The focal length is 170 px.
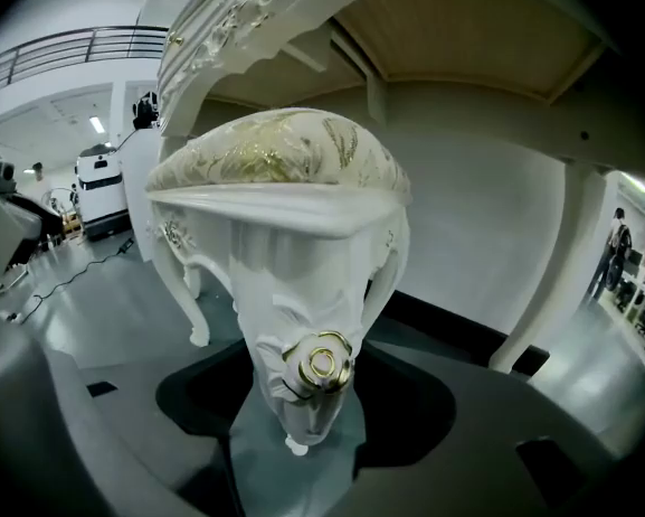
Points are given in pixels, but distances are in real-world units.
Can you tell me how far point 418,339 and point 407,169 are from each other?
0.449 m

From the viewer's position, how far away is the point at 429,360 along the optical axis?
0.362 meters

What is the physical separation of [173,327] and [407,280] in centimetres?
70.3

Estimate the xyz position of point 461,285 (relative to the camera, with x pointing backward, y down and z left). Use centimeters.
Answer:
(-37.0, 7.0, -35.6)

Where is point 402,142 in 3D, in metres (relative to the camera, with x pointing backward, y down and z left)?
(-0.350, -0.282, -0.203)

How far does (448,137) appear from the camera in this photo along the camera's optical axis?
0.288m

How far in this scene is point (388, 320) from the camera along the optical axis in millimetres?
478

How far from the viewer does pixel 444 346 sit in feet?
1.283

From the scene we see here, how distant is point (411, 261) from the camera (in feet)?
1.417

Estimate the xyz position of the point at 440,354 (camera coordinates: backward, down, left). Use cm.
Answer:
(-37.3, 25.4, -32.0)

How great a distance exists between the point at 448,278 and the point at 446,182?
233 millimetres

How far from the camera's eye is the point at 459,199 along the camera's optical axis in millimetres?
325

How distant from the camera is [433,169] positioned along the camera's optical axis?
13.29 inches

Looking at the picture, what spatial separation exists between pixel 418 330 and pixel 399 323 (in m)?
0.060

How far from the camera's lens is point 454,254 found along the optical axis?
36.5cm

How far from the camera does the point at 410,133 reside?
1.090ft

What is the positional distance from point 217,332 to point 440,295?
24.60 inches
